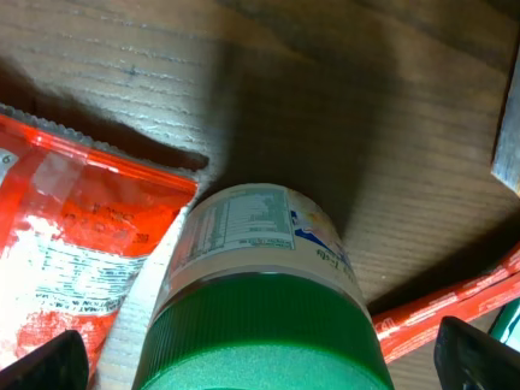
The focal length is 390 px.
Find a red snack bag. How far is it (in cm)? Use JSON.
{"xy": [23, 217], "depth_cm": 12.3}
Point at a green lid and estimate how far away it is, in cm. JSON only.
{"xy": [261, 360], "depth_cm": 7.9}
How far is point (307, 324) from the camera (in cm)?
8.2
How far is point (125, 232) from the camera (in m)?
0.134
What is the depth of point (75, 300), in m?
0.141
